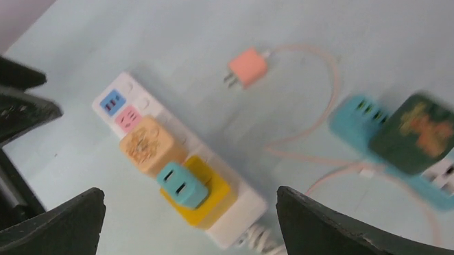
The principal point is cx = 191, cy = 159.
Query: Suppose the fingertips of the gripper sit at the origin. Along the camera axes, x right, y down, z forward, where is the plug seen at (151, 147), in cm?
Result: (-4.6, -3.1, 19.5)
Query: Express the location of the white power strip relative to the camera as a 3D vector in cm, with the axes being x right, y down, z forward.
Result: (-7.7, -8.3, 43.8)
